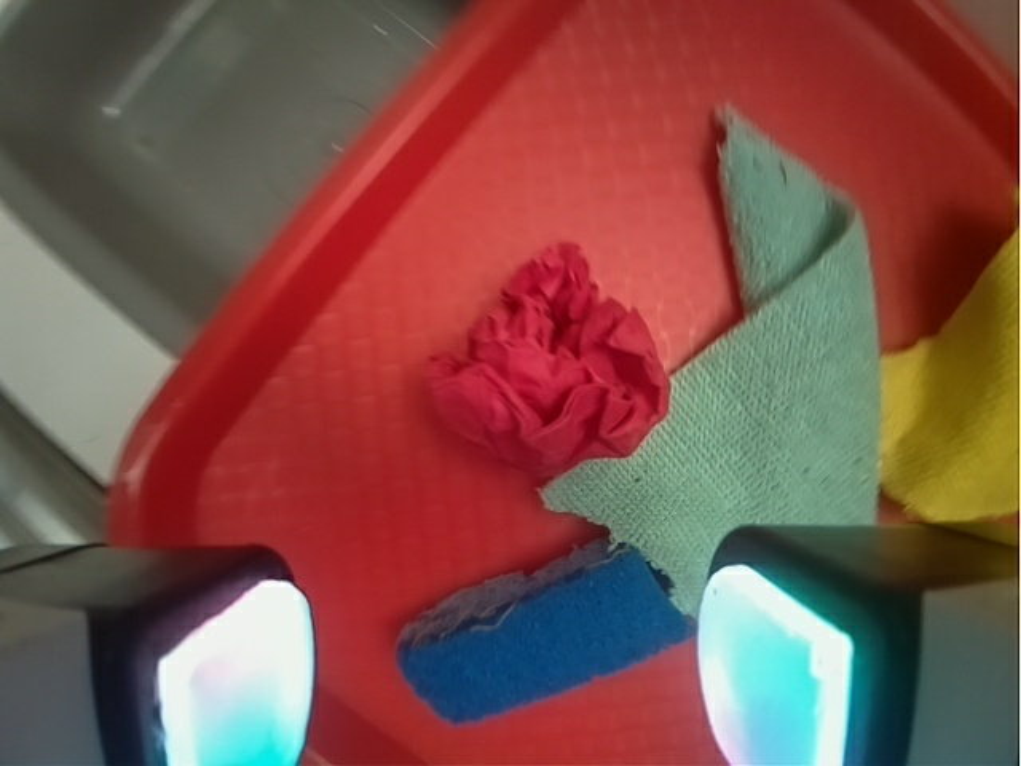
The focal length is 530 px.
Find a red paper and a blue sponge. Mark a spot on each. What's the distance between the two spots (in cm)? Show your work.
Red paper: pixel (554, 379), depth ≈ 12.7 cm
Blue sponge: pixel (544, 632), depth ≈ 13.9 cm
Gap in the image plane ≈ 6.7 cm
Depth gap = 13.9 - 12.7 = 1.2 cm
Total distance = √(gap in the image plane² + depth gap²) = √(6.7² + 1.2²) = 6.8 cm
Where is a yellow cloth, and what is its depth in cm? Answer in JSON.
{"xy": [957, 417], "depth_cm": 14.1}
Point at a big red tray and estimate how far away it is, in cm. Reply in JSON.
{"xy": [382, 208], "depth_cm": 15.2}
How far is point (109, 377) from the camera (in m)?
0.157
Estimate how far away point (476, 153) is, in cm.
15.9
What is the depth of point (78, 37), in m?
0.157
